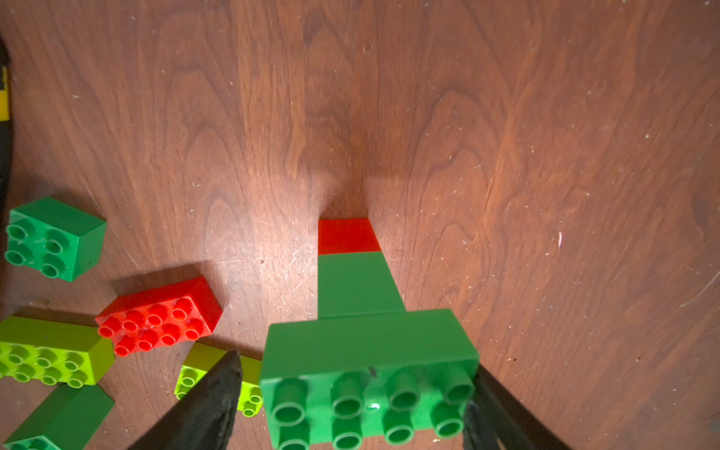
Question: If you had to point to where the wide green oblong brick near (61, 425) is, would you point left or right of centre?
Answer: left

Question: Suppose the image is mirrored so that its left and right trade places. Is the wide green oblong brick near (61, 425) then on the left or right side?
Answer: right

